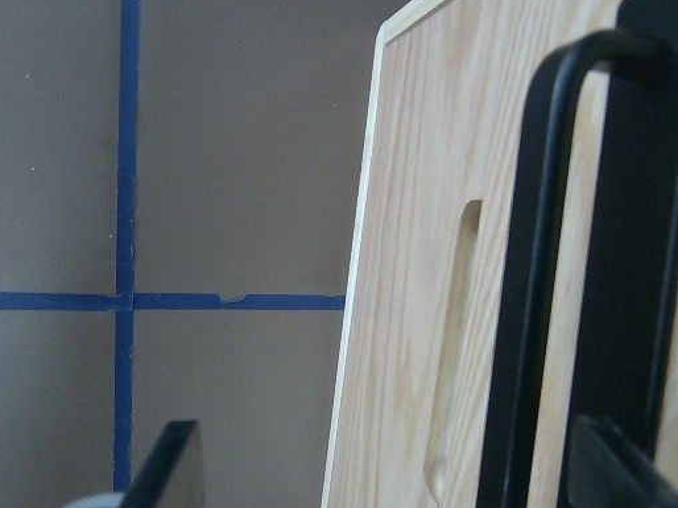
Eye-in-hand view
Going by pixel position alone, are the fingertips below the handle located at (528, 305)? Yes.
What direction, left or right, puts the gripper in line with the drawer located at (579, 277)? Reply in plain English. Relative to my fingers, the drawer located at (579, 277) is on my right.
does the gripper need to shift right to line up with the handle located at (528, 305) yes
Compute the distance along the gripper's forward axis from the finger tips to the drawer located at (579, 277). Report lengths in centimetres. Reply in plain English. Along the tool axis, the drawer located at (579, 277) sits beyond the tool tip by 2 centimetres.
